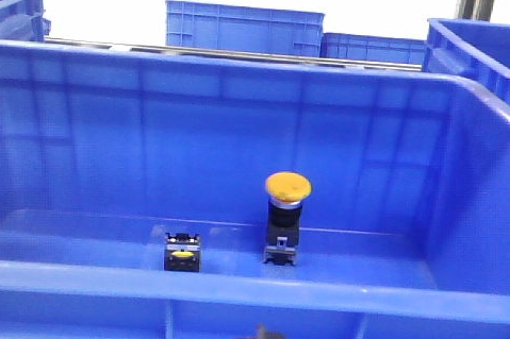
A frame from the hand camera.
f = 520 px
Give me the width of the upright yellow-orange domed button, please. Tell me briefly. Close to 1.5 in.
